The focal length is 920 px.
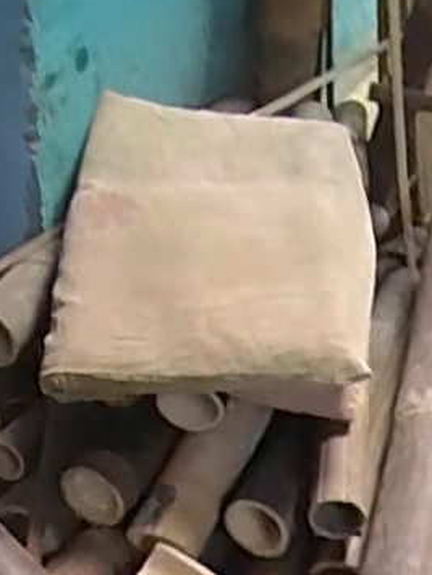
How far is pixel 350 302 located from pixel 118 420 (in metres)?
0.28

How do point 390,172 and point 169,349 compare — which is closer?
point 169,349

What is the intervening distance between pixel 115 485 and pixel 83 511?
0.145 ft

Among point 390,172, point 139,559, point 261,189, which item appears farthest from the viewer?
point 390,172

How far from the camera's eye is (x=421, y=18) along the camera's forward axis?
1.21m

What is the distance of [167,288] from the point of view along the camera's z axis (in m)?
0.83

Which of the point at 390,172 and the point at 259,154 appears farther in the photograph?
the point at 390,172

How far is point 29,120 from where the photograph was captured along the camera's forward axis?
99.6 cm

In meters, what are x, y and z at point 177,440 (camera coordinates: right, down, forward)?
(-0.039, 0.154, 0.915)

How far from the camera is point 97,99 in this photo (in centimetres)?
109.6

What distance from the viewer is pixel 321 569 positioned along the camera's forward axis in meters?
0.81

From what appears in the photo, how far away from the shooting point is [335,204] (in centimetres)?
89.6

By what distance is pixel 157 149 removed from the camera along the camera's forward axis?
97.5 cm

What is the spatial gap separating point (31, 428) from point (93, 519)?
5.51 inches

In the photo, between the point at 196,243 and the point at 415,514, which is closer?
the point at 415,514

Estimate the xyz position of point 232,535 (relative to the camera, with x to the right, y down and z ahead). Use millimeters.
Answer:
(15, 231, 837)

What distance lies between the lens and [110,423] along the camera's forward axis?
3.094 feet

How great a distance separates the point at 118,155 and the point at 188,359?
0.886 ft

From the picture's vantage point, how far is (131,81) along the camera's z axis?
3.789ft

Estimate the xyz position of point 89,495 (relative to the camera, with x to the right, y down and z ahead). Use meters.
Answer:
(-0.122, 0.200, 0.871)

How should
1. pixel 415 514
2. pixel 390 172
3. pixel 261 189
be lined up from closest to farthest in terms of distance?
pixel 415 514 < pixel 261 189 < pixel 390 172

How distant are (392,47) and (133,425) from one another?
62.6 centimetres

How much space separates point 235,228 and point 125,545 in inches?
12.55
